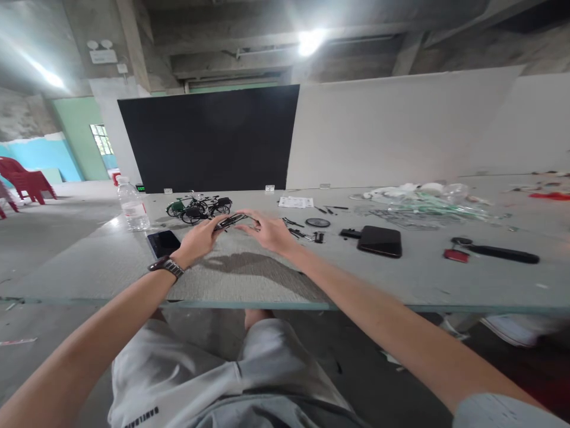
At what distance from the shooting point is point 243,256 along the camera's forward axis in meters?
0.434

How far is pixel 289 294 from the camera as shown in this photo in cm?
35.3

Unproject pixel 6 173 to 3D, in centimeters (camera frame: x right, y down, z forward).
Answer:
(-458.8, -92.5, 163.3)

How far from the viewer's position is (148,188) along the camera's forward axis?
0.829 metres

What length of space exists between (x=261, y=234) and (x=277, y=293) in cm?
13.9

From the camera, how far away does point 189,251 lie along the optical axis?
347 mm

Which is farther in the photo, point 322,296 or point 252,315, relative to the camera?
point 252,315

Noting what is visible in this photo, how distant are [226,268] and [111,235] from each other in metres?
0.402

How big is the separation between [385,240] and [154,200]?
0.895 metres

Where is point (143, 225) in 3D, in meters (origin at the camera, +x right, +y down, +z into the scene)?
(-0.441, 0.053, 0.489)

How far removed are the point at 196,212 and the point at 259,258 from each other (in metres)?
0.276

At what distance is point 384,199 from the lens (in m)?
0.968

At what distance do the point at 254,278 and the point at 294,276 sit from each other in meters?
0.080

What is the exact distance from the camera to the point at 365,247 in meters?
0.554

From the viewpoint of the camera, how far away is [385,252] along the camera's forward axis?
546 mm

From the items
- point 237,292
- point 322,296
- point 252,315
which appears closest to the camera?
point 237,292

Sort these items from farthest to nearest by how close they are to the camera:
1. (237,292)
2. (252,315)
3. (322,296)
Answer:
(252,315) → (322,296) → (237,292)

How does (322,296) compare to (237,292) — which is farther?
(322,296)

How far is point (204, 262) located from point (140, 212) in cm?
30.1

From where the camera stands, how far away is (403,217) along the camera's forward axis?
790mm

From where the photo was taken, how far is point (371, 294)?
0.346 metres

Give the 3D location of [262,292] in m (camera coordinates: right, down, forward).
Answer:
(-0.039, 0.185, 0.343)
